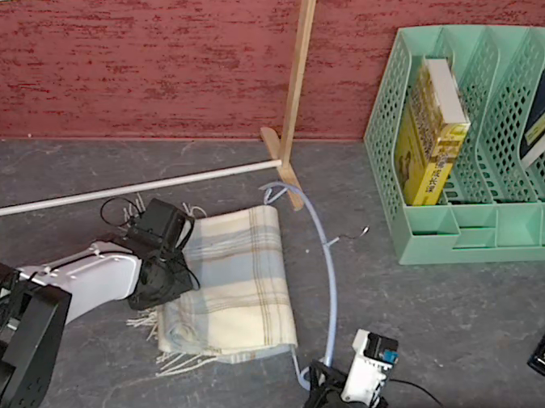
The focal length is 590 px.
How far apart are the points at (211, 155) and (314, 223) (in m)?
0.362
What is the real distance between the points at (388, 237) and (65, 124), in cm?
69.9
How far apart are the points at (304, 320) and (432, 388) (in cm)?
22.0
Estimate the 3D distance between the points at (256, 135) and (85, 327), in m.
0.544
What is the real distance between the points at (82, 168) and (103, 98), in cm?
14.9
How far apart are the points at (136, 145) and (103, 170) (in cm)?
9.5
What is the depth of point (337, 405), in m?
0.641
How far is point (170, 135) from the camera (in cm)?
127.2
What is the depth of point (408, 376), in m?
0.924
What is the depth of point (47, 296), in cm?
52.4
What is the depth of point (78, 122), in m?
1.237
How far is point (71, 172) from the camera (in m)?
1.182
